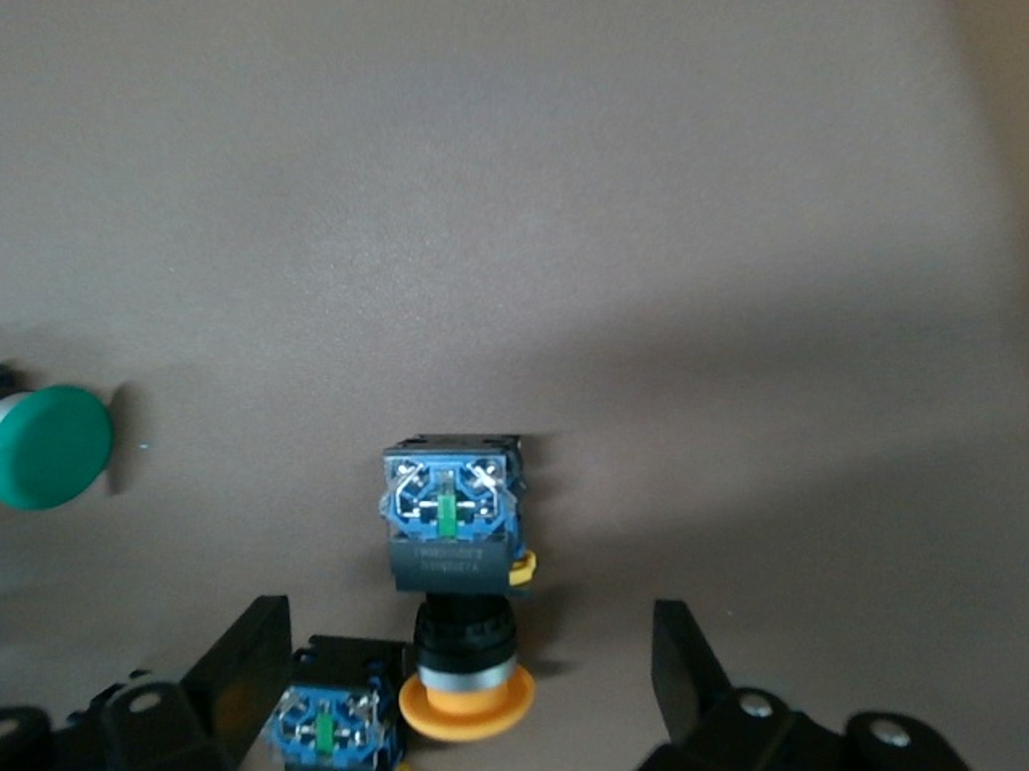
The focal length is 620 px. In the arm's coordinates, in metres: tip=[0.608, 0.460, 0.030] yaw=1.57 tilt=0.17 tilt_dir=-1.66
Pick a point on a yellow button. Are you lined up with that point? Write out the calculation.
Yellow button: pixel (459, 603)
Going straight down, the gripper lands at: (478, 613)
Offset right in the picture: about -0.005 m
Offset up in the picture: about 0.002 m
Picture right, in the arm's axes = (cos(yaw), sin(yaw)) = (cos(1.57), sin(1.57)) = (0.001, 1.000)
Picture up, in the arm's axes = (-sin(yaw), cos(yaw)) = (-1.000, 0.001)
Move = offset right * picture right + offset up * picture up = -0.005 * (0.001, 1.000) + 0.002 * (-1.000, 0.001) = (-0.002, -0.005) m
Goal = tip + move = (0.608, 0.460) + (-0.002, -0.005) = (0.606, 0.455) m
Length of the move = sqrt((-0.002)^2 + (-0.005)^2) = 0.005 m
Lined up (within 0.02 m)? 0.005 < 0.02, so yes
